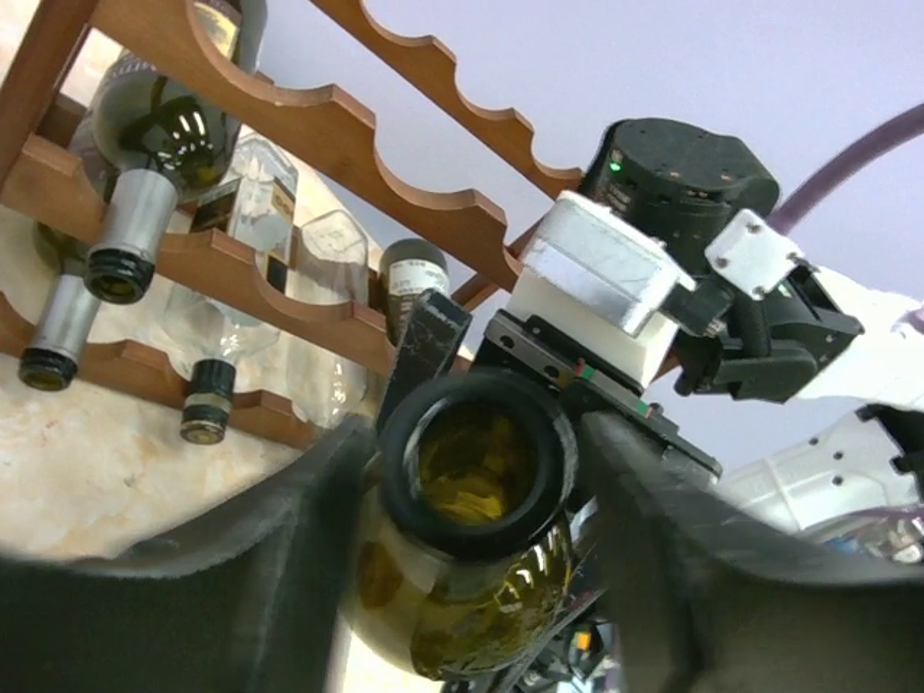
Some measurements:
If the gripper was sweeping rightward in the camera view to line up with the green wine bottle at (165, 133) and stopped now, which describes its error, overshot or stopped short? Overshot
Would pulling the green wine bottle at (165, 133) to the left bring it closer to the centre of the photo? No
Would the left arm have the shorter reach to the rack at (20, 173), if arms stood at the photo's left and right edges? Yes
